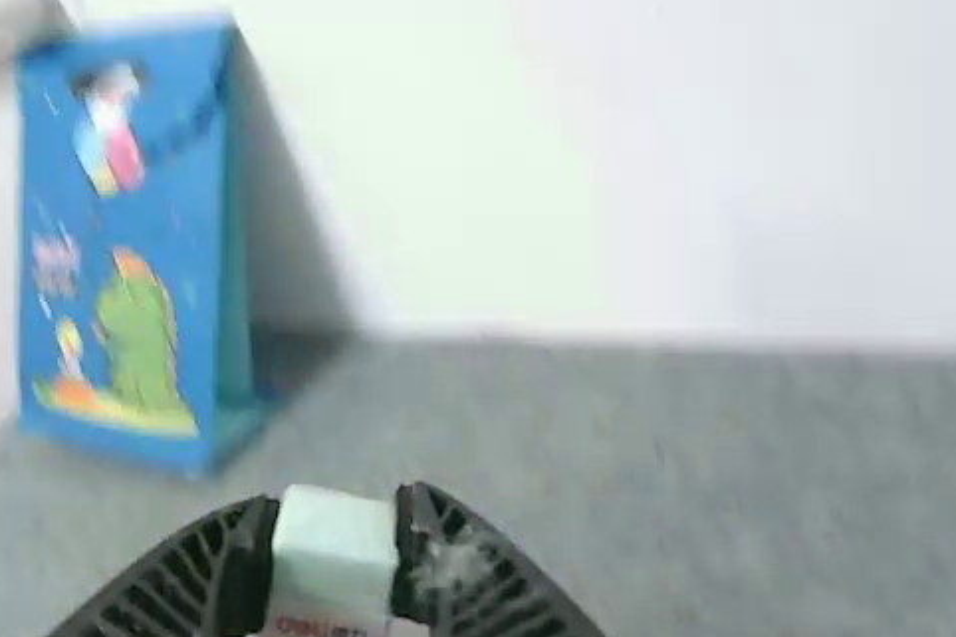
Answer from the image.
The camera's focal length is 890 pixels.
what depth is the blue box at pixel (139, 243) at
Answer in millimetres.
About 558mm from the camera.

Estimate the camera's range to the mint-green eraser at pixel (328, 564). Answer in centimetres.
11.5cm.

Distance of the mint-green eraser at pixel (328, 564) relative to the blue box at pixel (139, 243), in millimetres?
Somewhere around 475mm.

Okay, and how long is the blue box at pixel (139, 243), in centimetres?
It's 27.0cm long.

